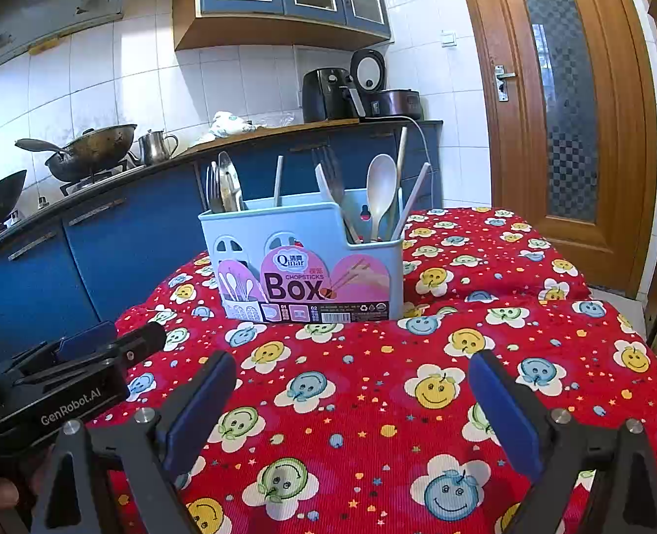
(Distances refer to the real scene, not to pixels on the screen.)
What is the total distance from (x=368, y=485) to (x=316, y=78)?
1368mm

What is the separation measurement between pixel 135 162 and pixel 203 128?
0.336m

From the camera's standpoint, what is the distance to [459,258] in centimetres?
33.2

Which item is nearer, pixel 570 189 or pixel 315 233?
pixel 315 233

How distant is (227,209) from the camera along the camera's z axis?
0.307 meters

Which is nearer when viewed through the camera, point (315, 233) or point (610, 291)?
point (315, 233)

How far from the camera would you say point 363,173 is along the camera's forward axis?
1.104 m

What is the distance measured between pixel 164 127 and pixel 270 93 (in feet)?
1.801

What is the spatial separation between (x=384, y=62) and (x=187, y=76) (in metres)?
1.074

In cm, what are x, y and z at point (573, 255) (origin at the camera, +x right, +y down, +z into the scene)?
(114.8, -5.8, 107.5)

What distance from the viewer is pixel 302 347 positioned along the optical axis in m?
0.241

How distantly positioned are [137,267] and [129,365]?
62.7cm

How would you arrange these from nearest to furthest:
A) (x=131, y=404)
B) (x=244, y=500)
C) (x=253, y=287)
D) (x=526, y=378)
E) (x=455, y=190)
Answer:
(x=244, y=500) → (x=526, y=378) → (x=131, y=404) → (x=253, y=287) → (x=455, y=190)

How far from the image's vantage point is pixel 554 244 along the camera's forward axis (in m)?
1.135

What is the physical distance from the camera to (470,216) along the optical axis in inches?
18.56

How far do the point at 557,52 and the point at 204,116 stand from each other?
1577 millimetres

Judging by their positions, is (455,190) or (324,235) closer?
(324,235)

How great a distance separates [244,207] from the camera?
31.5 cm

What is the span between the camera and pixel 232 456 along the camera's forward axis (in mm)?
150

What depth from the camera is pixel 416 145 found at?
4.216 feet

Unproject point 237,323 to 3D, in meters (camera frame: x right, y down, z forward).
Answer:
(-0.091, 0.057, 0.289)

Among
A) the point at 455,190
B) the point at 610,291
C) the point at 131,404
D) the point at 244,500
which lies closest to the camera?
the point at 244,500

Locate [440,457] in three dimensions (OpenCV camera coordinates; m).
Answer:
(0.056, 0.099, 0.126)
